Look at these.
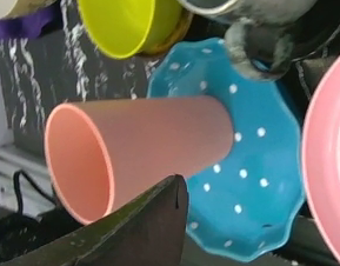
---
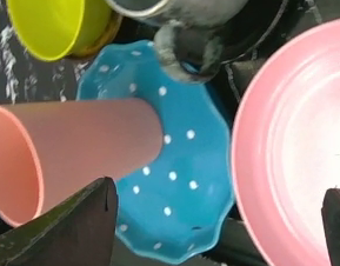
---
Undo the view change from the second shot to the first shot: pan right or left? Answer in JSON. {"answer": "right"}
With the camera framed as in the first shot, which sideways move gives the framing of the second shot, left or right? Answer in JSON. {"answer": "right"}
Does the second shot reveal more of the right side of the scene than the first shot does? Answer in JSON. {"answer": "yes"}
